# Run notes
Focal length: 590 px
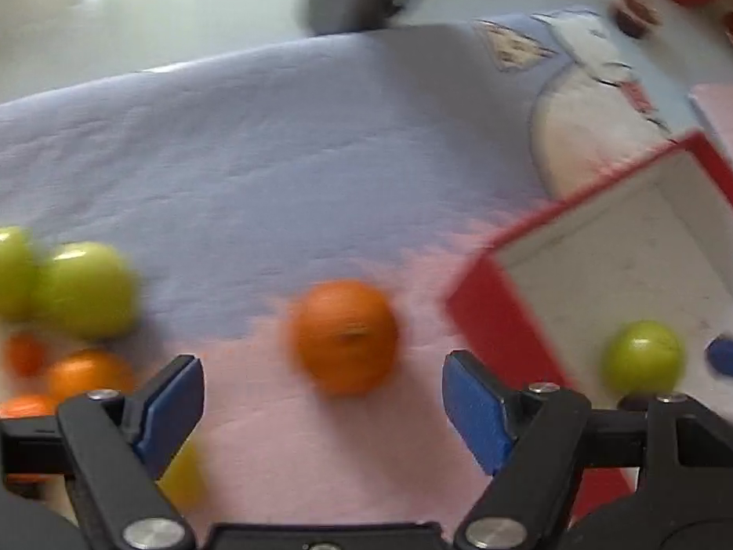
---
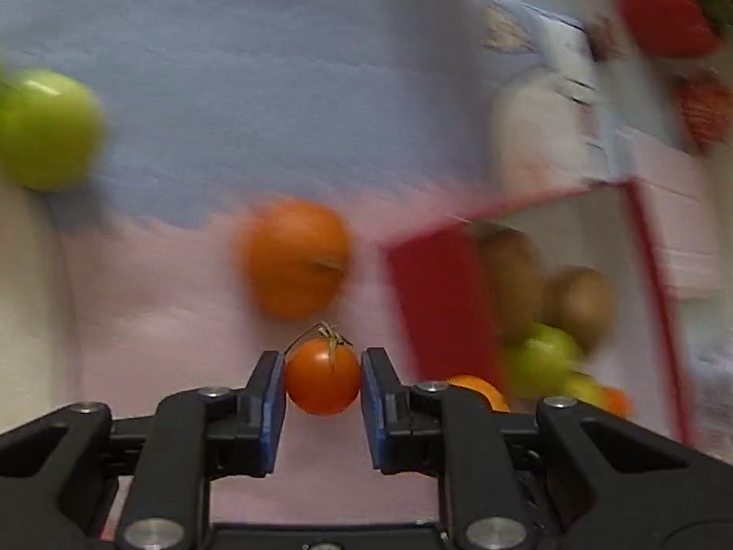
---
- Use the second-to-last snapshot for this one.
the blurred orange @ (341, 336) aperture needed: 54 mm
